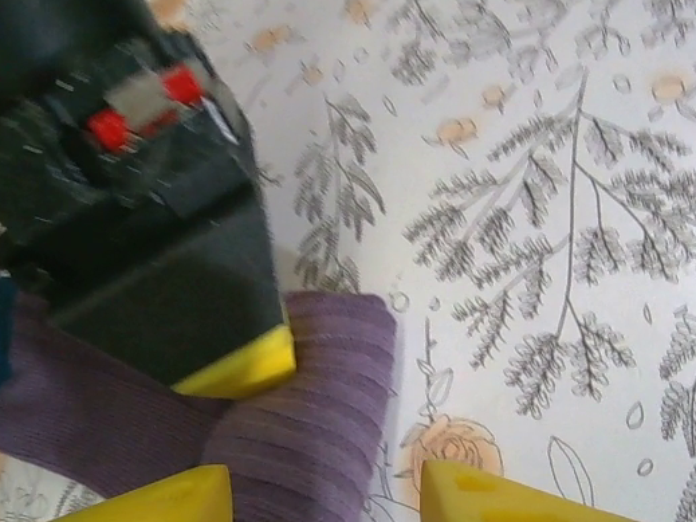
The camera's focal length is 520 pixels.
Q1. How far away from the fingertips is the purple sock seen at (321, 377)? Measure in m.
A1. 0.06 m

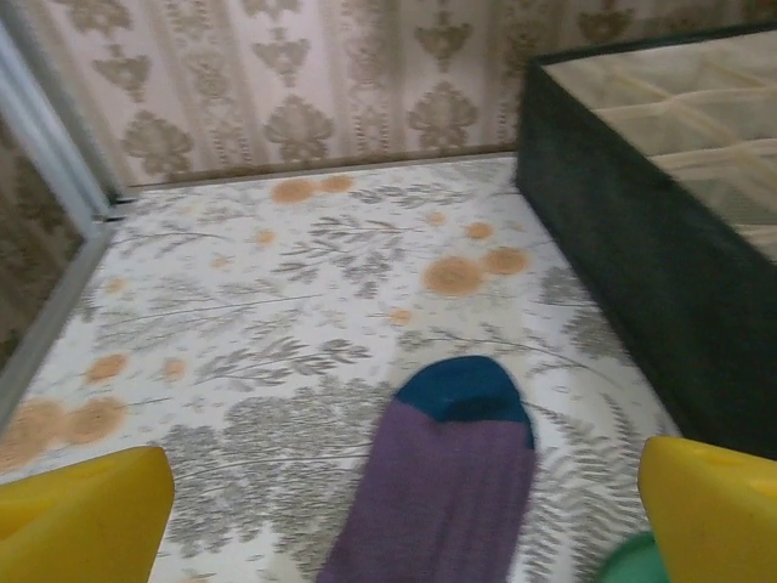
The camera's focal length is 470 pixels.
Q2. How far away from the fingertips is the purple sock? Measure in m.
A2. 0.14 m

